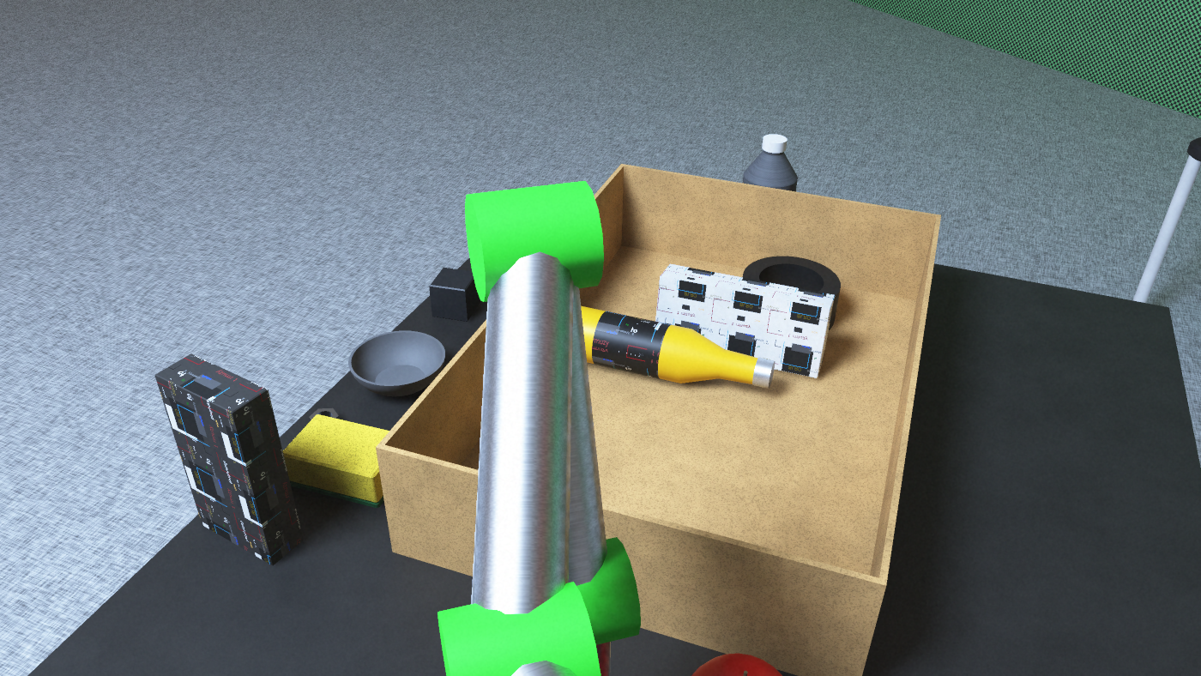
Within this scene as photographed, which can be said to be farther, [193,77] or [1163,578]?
[193,77]

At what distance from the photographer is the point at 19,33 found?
4.070m

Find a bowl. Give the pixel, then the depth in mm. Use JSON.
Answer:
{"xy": [397, 362], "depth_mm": 1043}

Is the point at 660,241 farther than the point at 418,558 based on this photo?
Yes

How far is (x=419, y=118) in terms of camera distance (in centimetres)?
330.4

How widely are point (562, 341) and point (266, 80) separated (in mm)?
3544

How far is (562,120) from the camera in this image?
130.17 inches

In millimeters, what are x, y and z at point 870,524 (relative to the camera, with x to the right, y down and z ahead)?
(244, 169, 849)

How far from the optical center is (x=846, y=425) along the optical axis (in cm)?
96.6

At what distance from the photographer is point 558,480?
436 millimetres

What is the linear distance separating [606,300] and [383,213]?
1687 millimetres

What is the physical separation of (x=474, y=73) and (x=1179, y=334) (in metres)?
2.608

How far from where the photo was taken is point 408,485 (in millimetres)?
763

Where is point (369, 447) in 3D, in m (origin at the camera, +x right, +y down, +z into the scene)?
(-0.215, 0.102, 0.872)

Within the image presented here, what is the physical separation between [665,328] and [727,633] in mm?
368

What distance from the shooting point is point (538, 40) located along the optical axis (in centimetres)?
407.9

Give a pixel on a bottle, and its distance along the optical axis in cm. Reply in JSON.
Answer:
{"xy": [666, 351], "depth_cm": 98.8}

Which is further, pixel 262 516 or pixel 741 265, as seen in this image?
pixel 741 265

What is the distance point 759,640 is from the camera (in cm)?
71.3
